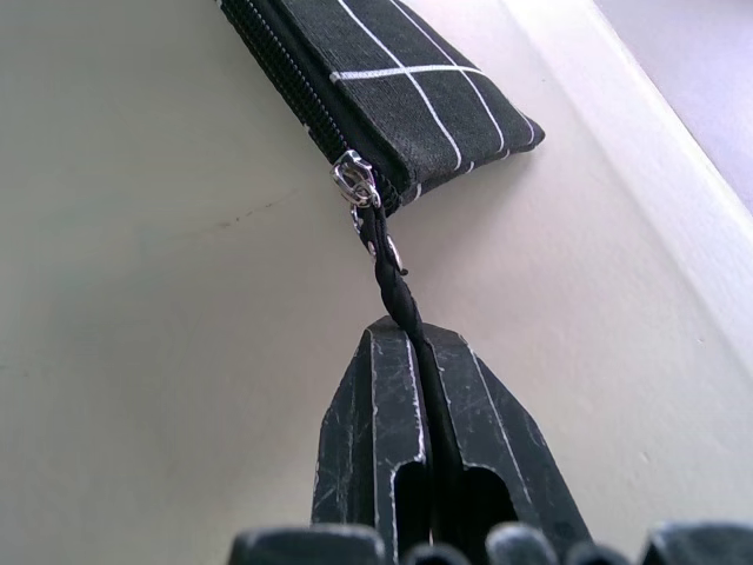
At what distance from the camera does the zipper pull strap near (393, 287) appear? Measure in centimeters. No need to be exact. 9
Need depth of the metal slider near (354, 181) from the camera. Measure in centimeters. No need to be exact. 10
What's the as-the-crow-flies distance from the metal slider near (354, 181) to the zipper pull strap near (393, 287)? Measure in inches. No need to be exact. 1
